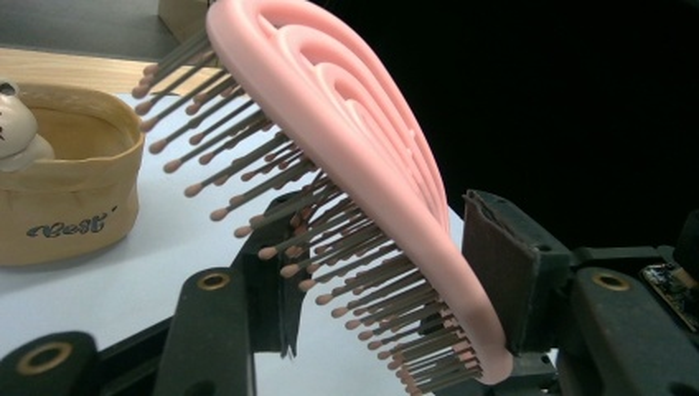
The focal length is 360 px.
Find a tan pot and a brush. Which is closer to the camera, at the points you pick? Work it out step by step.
Tan pot: at (68, 198), depth ≈ 17.6 cm
Brush: at (432, 322), depth ≈ 8.8 cm
Comparison: 8.8 < 17.6
Answer: brush
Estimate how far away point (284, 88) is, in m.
0.061
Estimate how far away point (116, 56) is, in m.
1.390
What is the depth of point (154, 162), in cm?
29.2
